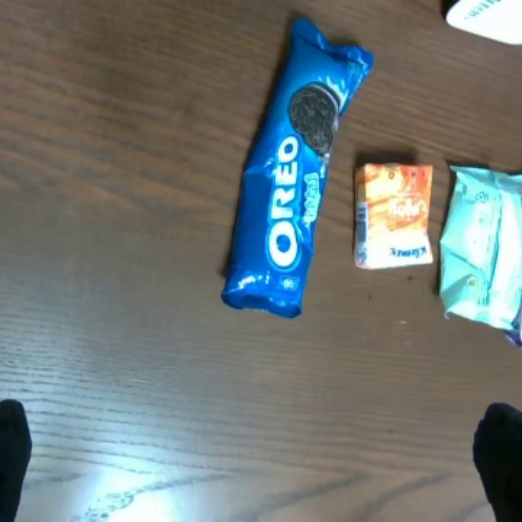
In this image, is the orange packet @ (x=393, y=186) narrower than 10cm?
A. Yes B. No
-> A
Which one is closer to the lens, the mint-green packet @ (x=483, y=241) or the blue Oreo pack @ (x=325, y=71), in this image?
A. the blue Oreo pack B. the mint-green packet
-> A
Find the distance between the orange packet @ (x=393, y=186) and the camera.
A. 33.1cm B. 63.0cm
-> A
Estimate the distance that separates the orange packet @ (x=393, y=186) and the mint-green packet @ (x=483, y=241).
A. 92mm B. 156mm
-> A
